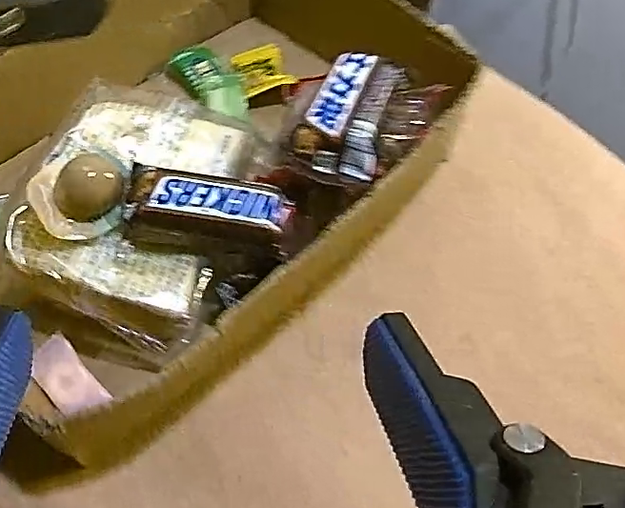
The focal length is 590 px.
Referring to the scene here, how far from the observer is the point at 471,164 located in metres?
0.32

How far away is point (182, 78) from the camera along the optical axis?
12.17 inches

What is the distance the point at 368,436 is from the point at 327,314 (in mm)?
57

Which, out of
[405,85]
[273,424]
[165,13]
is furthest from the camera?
[165,13]

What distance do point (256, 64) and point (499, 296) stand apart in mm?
181

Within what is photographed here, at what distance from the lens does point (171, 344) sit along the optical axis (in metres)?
0.22

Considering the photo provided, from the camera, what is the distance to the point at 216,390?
232mm

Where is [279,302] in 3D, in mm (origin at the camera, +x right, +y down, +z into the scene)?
(-12, 18, 222)

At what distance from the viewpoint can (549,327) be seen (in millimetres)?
267

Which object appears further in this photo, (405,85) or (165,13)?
(165,13)

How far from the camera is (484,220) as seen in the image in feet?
0.97

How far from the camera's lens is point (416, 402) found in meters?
0.09

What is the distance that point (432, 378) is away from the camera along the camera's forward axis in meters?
0.10

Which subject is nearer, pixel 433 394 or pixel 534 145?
pixel 433 394

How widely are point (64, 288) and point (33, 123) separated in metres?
0.11

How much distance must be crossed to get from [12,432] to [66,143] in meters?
0.12

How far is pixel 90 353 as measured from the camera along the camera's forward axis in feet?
0.73

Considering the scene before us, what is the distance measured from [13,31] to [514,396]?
23.6 cm

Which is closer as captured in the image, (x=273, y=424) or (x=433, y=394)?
(x=433, y=394)

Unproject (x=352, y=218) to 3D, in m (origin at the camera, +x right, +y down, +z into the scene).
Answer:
(0.014, -0.012, 0.209)

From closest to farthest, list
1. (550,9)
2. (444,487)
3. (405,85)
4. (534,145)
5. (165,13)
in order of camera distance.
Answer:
(444,487), (405,85), (165,13), (534,145), (550,9)

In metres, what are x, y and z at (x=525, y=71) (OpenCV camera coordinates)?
(0.310, -0.244, 0.766)

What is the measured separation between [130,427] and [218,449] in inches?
1.50
